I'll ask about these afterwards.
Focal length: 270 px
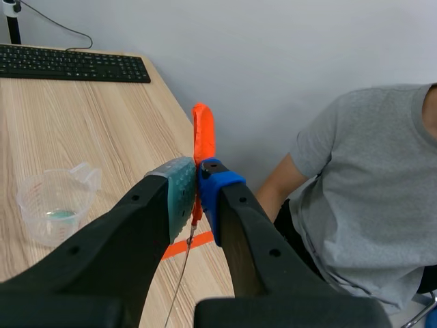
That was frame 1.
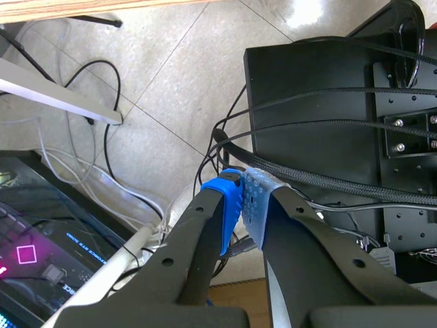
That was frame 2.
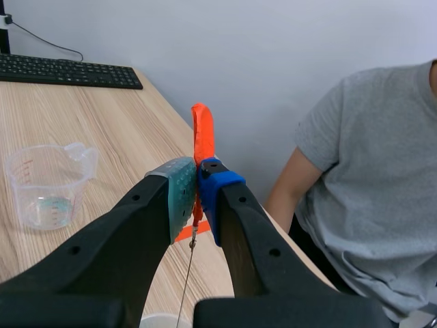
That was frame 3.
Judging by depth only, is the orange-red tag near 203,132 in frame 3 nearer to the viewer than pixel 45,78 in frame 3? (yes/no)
yes
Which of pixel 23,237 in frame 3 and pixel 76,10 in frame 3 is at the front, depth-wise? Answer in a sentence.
Pixel 23,237 in frame 3 is nearer.
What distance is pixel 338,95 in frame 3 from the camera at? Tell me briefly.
About 0.618 m from the camera.
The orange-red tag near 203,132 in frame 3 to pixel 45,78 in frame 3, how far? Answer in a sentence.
My estimate is 0.680 m.
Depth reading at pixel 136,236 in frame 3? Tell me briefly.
0.081 m from the camera.
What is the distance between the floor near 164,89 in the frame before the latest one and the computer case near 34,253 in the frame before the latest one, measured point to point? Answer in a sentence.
I'd say 0.563 m.
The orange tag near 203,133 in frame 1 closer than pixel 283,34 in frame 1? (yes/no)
yes
